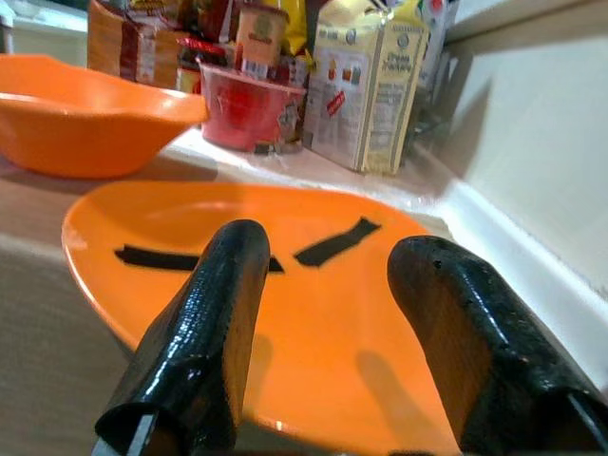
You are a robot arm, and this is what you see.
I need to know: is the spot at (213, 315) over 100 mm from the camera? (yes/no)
No
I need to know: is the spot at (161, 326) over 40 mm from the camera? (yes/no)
Yes
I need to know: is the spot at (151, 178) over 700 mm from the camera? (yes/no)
No
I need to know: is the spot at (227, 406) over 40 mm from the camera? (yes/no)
Yes
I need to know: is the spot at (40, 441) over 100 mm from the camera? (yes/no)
Yes
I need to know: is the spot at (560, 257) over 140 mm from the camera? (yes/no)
Yes
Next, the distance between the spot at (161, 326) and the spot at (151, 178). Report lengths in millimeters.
264 mm
